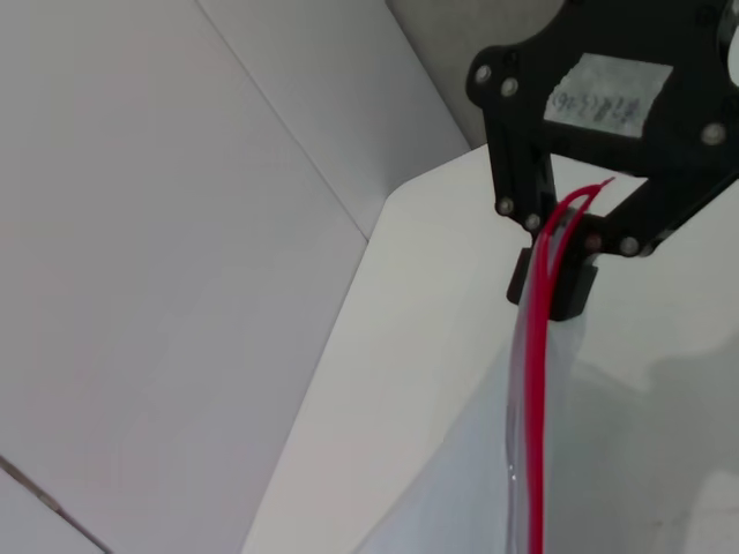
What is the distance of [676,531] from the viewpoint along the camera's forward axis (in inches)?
9.81

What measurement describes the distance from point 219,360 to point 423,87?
546mm

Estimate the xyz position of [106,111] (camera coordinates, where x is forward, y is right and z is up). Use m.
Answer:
(0.454, -0.163, 0.108)

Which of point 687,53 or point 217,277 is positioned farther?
point 217,277

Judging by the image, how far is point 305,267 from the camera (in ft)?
1.93

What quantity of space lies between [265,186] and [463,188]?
177 mm

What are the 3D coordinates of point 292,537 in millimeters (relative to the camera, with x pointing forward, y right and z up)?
(407, -40, -148)

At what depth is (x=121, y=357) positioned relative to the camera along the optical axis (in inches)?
16.18

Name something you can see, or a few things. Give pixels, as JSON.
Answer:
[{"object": "red strip", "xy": [532, 381]}]

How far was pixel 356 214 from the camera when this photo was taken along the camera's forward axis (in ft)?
2.22

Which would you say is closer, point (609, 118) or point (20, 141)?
point (609, 118)

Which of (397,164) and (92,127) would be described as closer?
(92,127)

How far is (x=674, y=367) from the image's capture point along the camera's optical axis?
29.9 centimetres

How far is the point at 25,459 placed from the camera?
344 millimetres

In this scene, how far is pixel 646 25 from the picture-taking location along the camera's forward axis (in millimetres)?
124

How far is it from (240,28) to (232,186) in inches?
6.09

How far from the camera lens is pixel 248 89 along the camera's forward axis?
0.59 metres
